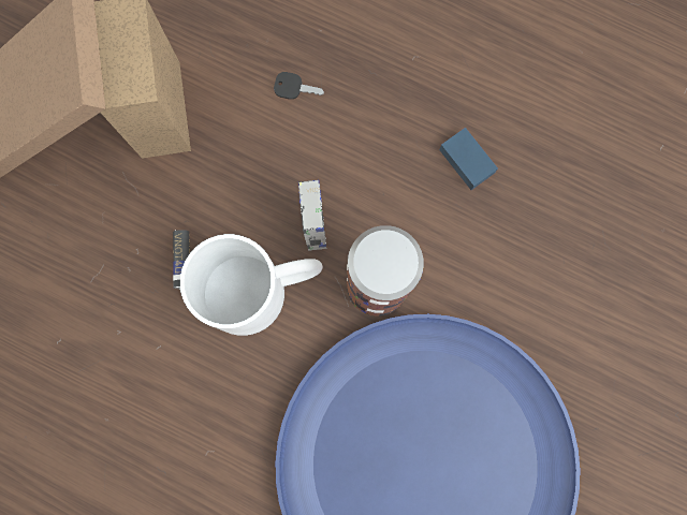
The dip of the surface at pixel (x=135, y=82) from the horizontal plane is 0 degrees.
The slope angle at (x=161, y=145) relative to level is 90 degrees.
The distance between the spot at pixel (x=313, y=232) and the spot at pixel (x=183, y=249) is 13.2 centimetres.
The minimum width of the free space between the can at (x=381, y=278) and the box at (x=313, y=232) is 2.9 centimetres.
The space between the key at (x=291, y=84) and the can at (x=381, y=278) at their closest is 15.6 centimetres.
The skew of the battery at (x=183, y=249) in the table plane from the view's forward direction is 3 degrees.
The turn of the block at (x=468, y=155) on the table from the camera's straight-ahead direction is 37 degrees.
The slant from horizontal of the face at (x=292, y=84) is 0 degrees.
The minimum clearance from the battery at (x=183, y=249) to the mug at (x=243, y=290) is 1.0 centimetres.
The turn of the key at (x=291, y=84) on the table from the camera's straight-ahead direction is 78 degrees.
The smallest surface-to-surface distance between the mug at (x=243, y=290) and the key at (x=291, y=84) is 14.8 centimetres.
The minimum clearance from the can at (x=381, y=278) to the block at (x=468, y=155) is 9.4 centimetres.
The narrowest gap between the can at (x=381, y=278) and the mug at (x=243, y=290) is 2.1 centimetres.
